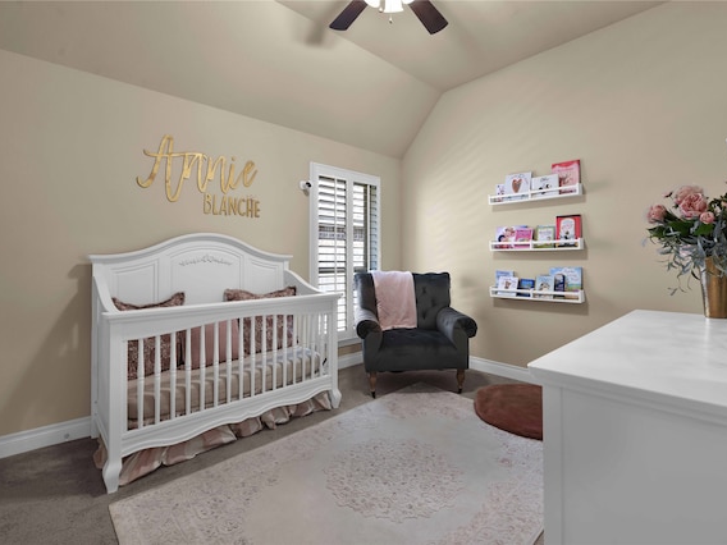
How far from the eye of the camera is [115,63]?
2.29 meters

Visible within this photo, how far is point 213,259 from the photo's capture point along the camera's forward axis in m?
2.74

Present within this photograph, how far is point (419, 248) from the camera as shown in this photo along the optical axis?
398 centimetres

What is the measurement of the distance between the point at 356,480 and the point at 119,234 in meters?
2.12

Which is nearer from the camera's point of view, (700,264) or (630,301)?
(700,264)

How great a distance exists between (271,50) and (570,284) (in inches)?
115

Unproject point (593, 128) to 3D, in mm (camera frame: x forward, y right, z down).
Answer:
(2670, 1772, -1107)

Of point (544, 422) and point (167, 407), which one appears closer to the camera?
point (544, 422)

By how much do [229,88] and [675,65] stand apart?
3138mm

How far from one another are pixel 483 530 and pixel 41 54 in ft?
10.9

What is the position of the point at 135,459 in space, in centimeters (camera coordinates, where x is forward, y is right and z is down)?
(187, -117, 97)

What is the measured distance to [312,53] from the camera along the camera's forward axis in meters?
2.81

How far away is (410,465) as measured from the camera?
186cm

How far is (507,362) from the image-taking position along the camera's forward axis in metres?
3.21

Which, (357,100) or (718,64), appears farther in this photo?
(357,100)

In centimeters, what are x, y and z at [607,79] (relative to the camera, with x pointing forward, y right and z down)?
(261, 184, -145)

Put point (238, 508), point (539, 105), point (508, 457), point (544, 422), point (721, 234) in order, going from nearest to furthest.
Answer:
point (544, 422)
point (721, 234)
point (238, 508)
point (508, 457)
point (539, 105)

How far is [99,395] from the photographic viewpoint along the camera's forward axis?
2.18 m

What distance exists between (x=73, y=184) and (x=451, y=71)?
122 inches

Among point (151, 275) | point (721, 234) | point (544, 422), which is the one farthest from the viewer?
point (151, 275)

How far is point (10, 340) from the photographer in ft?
6.80

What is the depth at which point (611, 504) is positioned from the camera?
2.07 ft

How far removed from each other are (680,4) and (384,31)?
1996mm
